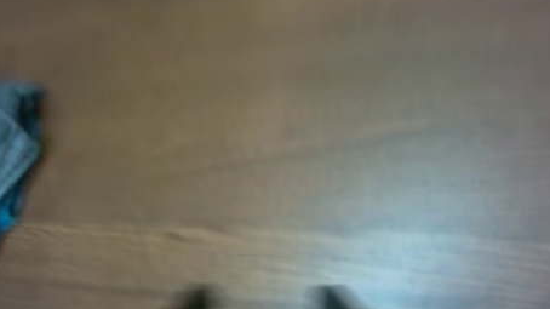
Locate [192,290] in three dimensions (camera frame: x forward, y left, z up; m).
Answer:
(0.428, 0.092, -0.150)

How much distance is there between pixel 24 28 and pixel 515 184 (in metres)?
0.798

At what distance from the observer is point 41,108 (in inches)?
23.93

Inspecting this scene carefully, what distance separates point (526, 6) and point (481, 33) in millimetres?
55

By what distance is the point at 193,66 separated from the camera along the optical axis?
0.549m

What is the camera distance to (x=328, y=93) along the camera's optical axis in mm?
471

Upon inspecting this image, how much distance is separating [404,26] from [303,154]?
19.8 cm

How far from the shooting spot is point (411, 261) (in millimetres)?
377

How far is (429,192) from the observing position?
39.7 centimetres

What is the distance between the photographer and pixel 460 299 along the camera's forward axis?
354mm

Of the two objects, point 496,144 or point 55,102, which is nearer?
point 496,144

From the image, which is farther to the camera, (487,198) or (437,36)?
(437,36)

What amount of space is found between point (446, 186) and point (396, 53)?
0.549 ft

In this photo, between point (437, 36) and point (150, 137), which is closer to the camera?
point (437, 36)

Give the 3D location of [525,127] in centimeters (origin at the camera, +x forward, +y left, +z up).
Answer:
(39.4, -24.8, 2.6)

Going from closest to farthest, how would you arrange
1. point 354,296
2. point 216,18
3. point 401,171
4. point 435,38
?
point 354,296 < point 401,171 < point 435,38 < point 216,18

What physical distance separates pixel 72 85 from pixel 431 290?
573 millimetres

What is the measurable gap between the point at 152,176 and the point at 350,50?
0.295 metres

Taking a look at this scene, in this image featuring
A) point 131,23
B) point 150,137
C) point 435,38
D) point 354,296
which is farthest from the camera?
point 131,23

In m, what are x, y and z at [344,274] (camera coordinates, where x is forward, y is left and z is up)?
(0.390, -0.069, -0.119)

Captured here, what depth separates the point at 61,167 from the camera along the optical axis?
550 millimetres

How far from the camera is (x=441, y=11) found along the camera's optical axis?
1.541 feet

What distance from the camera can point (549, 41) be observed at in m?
0.420
